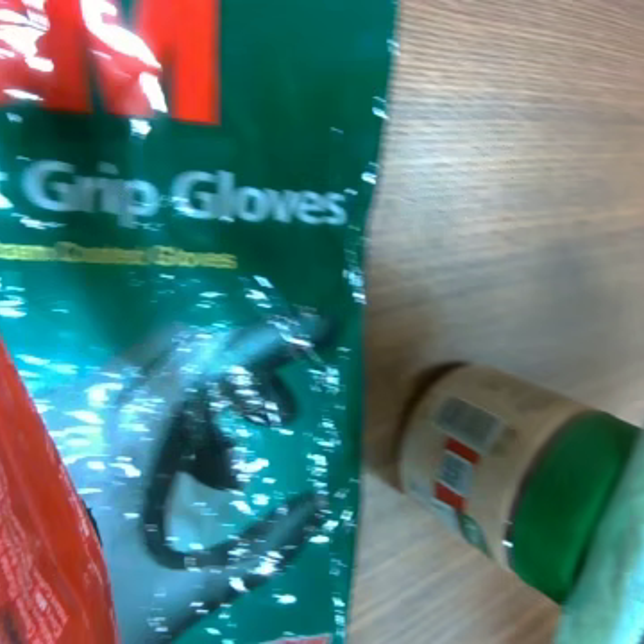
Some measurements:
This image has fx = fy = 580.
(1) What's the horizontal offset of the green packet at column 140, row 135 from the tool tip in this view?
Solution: left: 5.1 cm
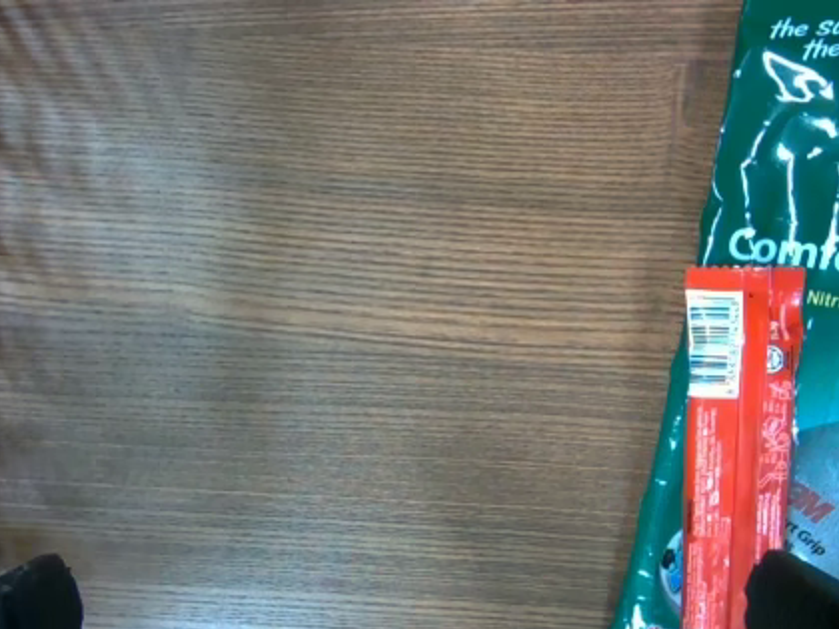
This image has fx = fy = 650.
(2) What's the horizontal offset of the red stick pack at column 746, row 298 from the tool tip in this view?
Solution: right: 9.7 cm
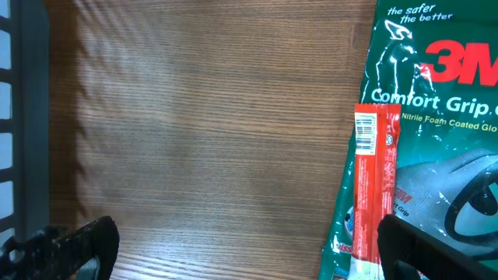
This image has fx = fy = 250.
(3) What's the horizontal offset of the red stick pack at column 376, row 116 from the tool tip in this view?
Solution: right: 9.6 cm
